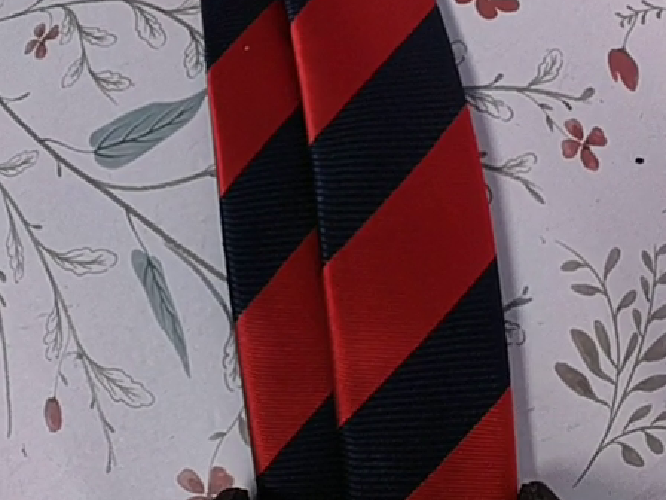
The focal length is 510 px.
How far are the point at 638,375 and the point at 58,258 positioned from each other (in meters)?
0.137

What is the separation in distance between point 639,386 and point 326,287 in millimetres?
72

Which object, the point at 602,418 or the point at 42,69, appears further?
the point at 42,69

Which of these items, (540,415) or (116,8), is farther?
(116,8)

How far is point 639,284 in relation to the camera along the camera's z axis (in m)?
0.099

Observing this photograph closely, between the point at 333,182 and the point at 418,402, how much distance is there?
4.5cm

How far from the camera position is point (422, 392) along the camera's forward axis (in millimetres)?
91

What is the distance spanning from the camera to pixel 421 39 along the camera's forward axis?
0.343ft

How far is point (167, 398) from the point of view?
103 mm

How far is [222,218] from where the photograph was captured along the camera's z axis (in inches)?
4.06

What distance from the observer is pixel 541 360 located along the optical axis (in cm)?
9.8

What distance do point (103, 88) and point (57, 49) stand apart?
0.079 ft

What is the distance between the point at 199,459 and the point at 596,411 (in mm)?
86

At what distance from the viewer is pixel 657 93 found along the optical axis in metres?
0.105

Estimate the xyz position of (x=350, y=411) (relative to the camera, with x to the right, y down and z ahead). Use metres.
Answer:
(0.003, 0.030, 0.092)

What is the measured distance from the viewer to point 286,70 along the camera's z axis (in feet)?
0.351

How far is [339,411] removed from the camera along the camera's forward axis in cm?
9.2

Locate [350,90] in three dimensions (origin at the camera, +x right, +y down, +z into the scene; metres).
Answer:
(0.003, -0.033, 0.102)

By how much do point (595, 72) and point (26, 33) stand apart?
0.159 metres

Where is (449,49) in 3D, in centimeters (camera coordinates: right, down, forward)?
(2.5, -4.4, 10.4)
